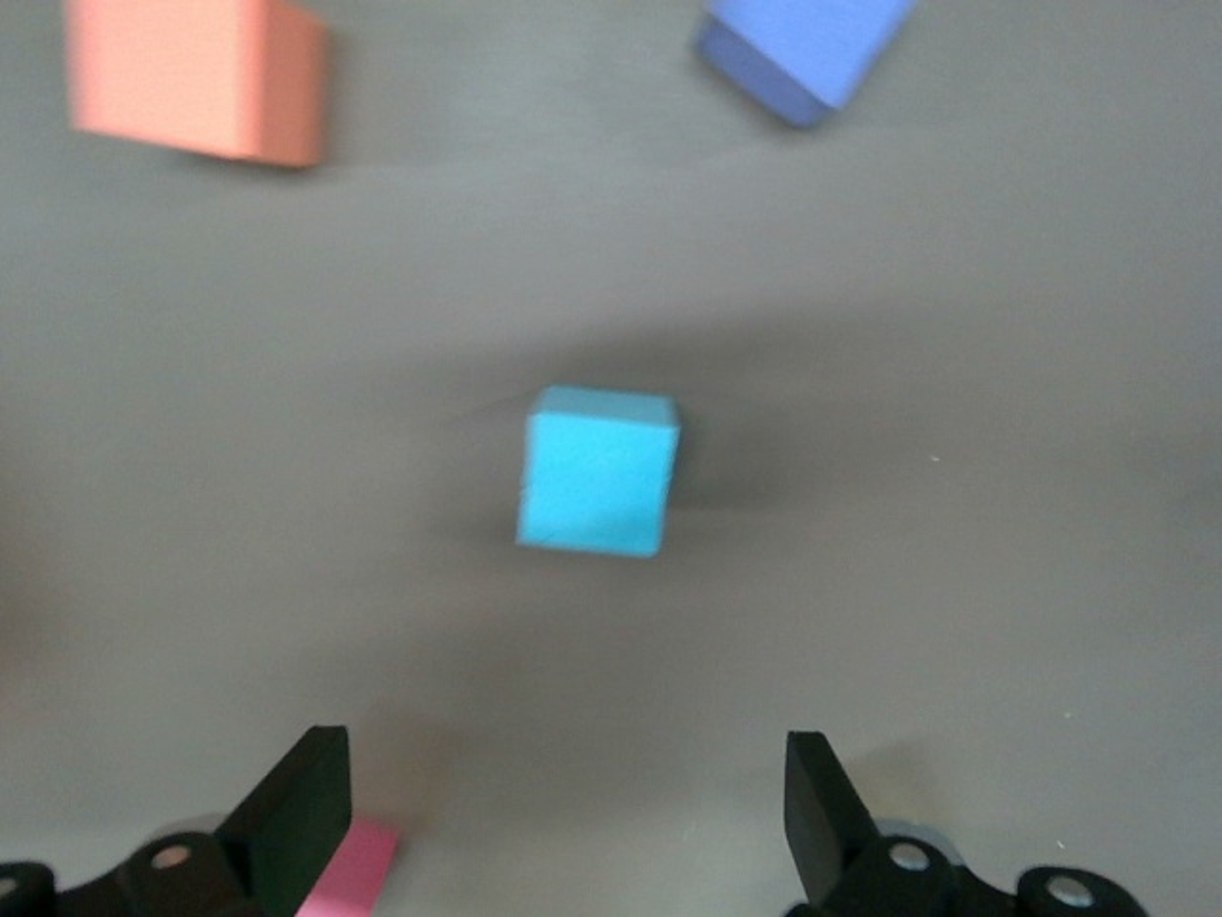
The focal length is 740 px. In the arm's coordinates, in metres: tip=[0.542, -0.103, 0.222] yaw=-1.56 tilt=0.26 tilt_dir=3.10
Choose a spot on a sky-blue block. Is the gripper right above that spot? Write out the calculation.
Sky-blue block: at (600, 447)
Where the gripper would land: (597, 480)
Offset right in the image ≈ 0.001 m
Offset up in the image ≈ 0.015 m
Image right, in the arm's axes = (cos(yaw), sin(yaw)) = (cos(-1.56), sin(-1.56)) = (0.011, -1.000)
Image up, in the arm's axes = (-sin(yaw), cos(yaw)) = (1.000, 0.011)
Move = offset right × image right + offset up × image up = 0.001 × (0.011, -1.000) + 0.015 × (1.000, 0.011) = (0.015, -0.001) m
Goal = tip + move = (0.542, -0.103) + (0.015, -0.001) = (0.557, -0.104) m
Length of the move = √(0.015² + (-0.001)²) = 0.015 m
Lined up (within 0.02 m)? 0.015 < 0.02, so yes
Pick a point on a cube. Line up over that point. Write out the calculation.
Cube: at (350, 883)
Where the gripper would land: (597, 480)
Offset right in the image ≈ -0.149 m
Offset up in the image ≈ -0.246 m
Image right, in the arm's axes = (cos(yaw), sin(yaw)) = (cos(-1.56), sin(-1.56)) = (0.011, -1.000)
Image up, in the arm's axes = (-sin(yaw), cos(yaw)) = (1.000, 0.011)
Move = offset right × image right + offset up × image up = -0.149 × (0.011, -1.000) + (-0.246) × (1.000, 0.011) = (-0.248, 0.146) m
Goal = tip + move = (0.542, -0.103) + (-0.248, 0.146) = (0.294, 0.043) m
Length of the move = √((-0.248)² + 0.146²) = 0.288 m
Lined up already (within 0.02 m)? 0.288 ≥ 0.02, so no
